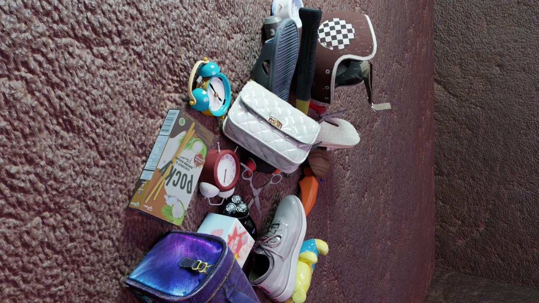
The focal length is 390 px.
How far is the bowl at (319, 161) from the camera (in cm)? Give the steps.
Opposite edges: (318, 146), (318, 179)
Actual size across the line of sight ≈ 9.5 cm
Size in pixels = 179 − 146 = 33 px
Depth = focal length × actual size ÷ size in pixels = 390 × 9.5 ÷ 33 = 112.3 cm
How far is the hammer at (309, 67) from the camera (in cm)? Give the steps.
Opposite edges: (310, 8), (305, 114)
Actual size across the line of sight ≈ 23.7 cm
Size in pixels = √((310 − 305)² + (114 − 8)²) = 106 px
Depth = focal length × actual size ÷ size in pixels = 390 × 23.7 ÷ 106 = 87.2 cm
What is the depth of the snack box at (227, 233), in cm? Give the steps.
Opposite edges: (205, 216), (249, 252)
Actual size across the line of sight ≈ 11.5 cm
Size in pixels = √((249 − 205)² + (252 − 216)²) = 57 px
Depth = focal length × actual size ÷ size in pixels = 390 × 11.5 ÷ 57 = 78.7 cm
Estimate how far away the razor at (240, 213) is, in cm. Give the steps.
Opposite edges: (222, 204), (257, 232)
Actual size across the line of sight ≈ 9.8 cm
Size in pixels = √((257 − 222)² + (232 − 204)²) = 45 px
Depth = focal length × actual size ÷ size in pixels = 390 × 9.8 ÷ 45 = 84.9 cm
